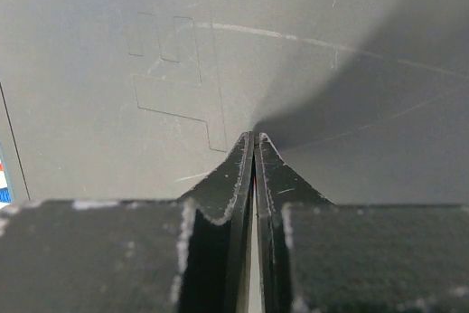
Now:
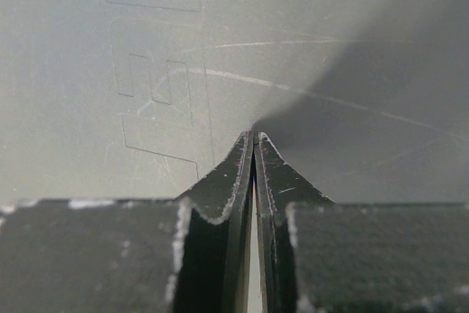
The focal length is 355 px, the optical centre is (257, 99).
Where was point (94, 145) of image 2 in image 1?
[109, 107]
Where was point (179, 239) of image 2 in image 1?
on the gripper
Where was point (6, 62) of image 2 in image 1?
[26, 29]
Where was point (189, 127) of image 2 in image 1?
[198, 84]
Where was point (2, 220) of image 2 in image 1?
on the gripper
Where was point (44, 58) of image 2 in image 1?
[59, 22]
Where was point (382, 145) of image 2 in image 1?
[399, 95]
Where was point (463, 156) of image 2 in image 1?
out of view
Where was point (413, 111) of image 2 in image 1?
[432, 56]
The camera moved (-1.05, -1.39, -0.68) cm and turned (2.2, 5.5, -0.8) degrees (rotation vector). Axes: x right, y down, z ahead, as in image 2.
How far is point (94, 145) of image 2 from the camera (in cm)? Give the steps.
Same point in image 1: (109, 107)
Lens distortion: small
Without the rotation = (109, 107) rotated by (-2.2, -5.5, 0.8) degrees = (67, 119)
Parallax in x = 67 - 94 = -27 px
Pixels from centre = 67 - 257 = -190 px
Depth = (focal length * move right - pixels from centre * move ahead) / parallax = (355 * (-1.05) - (-190) * (-0.68)) / (-27) = (-372.75 - 129.2) / (-27) = -501.95 / (-27) = 18.6 cm
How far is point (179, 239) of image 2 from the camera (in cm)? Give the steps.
Same point in image 1: it moves with the camera, so can't triangulate
Estimated depth: about 3.2 cm
